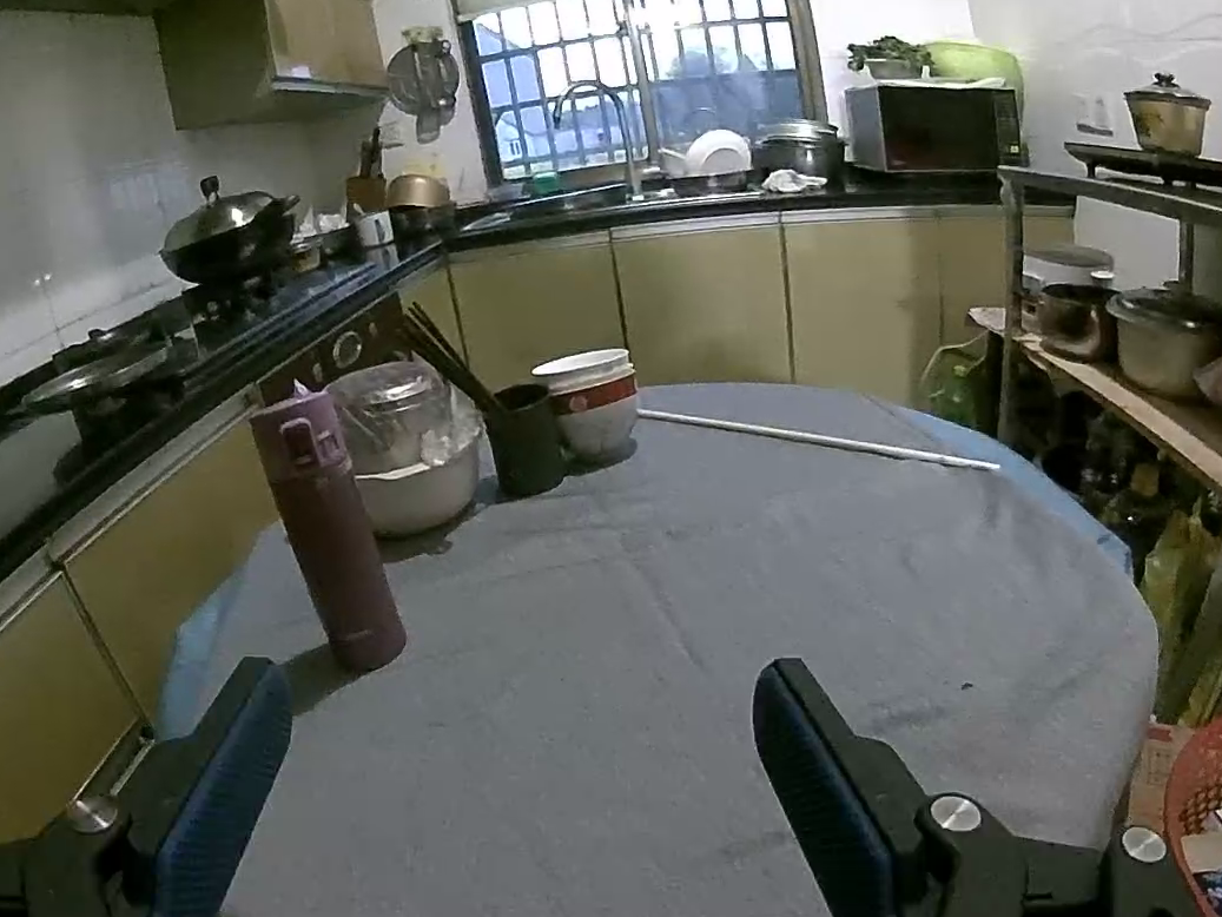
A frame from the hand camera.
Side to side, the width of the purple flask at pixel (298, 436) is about 6.1 cm.
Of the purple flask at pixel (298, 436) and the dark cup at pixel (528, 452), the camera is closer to the purple flask.
